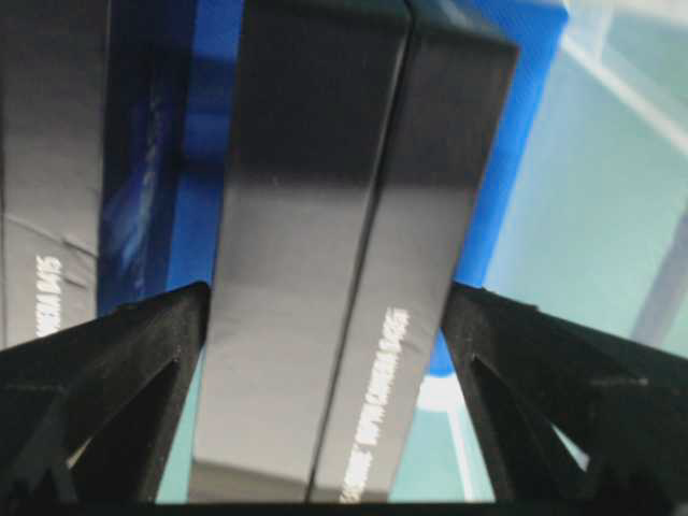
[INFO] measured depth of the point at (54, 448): 9.1 cm
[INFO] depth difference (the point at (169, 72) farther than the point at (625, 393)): 10.4 cm
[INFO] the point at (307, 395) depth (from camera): 16.6 cm
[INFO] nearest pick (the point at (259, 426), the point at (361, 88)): The point at (361, 88)
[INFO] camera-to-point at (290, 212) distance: 14.4 cm
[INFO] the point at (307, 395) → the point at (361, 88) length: 7.4 cm
